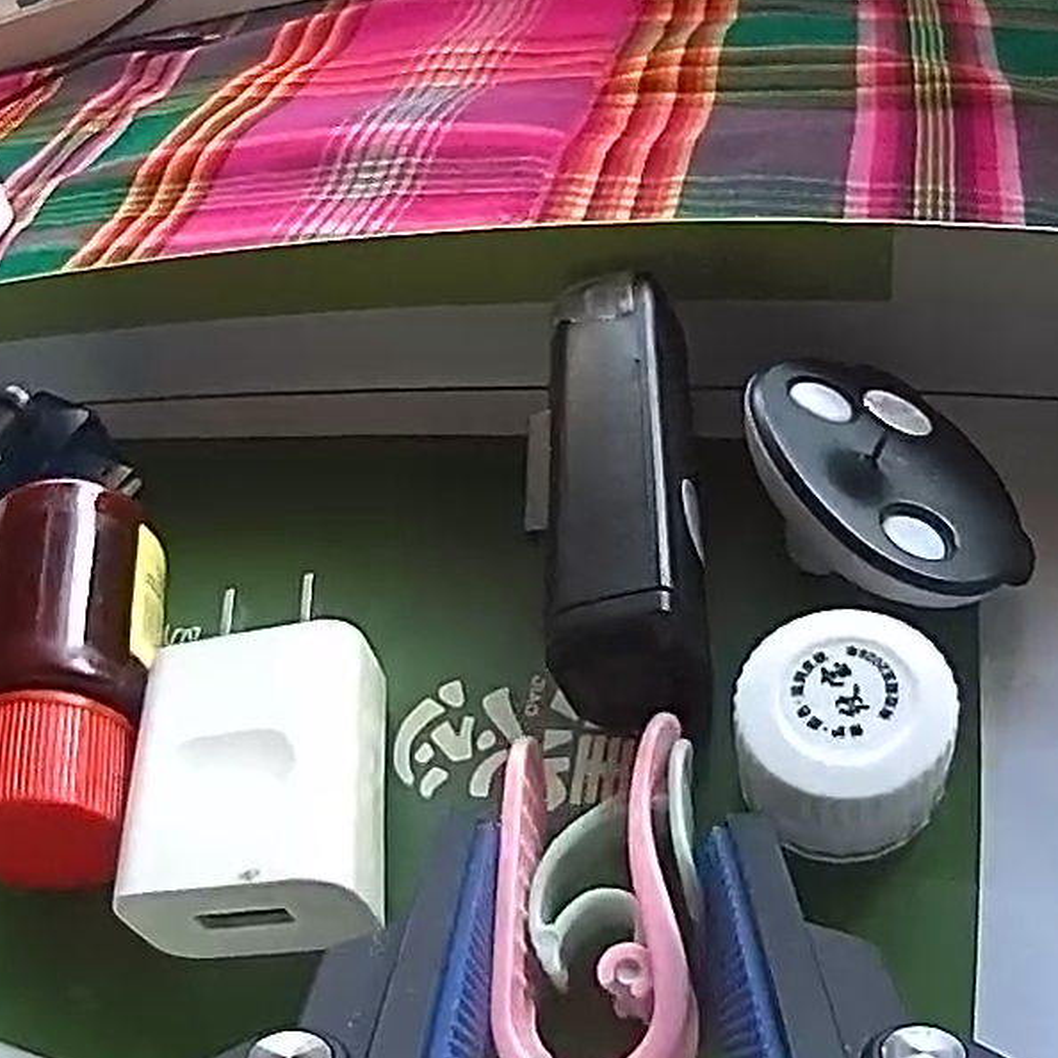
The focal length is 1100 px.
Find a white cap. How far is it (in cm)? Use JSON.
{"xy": [846, 732], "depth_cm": 12.3}
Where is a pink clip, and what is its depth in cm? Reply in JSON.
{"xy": [620, 971], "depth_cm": 11.4}
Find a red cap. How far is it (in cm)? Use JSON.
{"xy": [45, 788], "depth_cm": 12.9}
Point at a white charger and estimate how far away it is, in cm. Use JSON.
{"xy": [255, 782], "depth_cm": 12.9}
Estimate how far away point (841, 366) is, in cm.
16.2
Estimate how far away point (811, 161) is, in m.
0.235
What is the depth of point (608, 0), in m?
0.316
